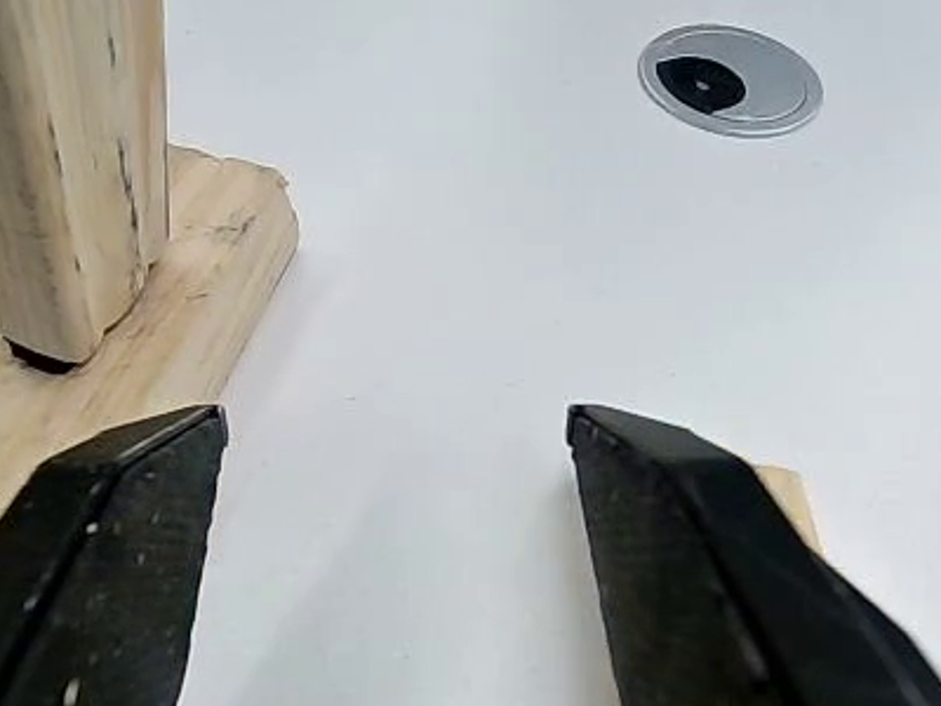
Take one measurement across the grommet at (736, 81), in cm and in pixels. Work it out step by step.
Actual size ~ 6.0 cm
Edge pixels: (641, 71), (821, 90)
Size in the image = sqrt((821 - 641)**2 + (90 - 71)**2) = 181 px
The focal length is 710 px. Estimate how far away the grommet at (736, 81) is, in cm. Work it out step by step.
Depth = focal length * actual size / size in the image = 710 * 6.0 / 181 = 23.5 cm
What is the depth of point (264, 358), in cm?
17.8
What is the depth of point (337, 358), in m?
0.178
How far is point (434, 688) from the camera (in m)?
0.138
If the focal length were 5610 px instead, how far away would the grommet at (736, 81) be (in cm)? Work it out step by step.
Depth = focal length * actual size / size in the image = 5610 * 6.0 / 181 = 186.0 cm
